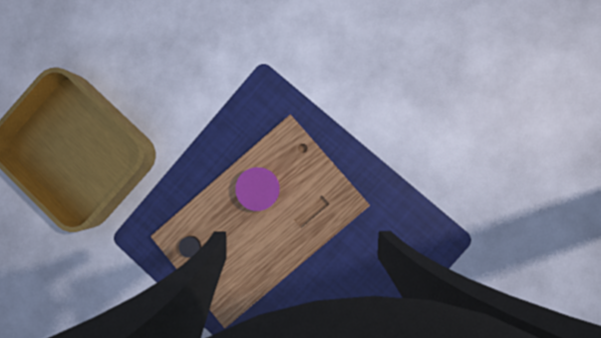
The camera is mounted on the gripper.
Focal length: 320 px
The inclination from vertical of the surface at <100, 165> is 90°.
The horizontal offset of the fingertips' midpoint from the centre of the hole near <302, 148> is 5.7 cm.
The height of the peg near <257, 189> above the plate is 1.0 cm.
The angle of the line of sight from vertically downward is 1°.
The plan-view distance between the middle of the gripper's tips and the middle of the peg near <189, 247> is 12.6 cm.
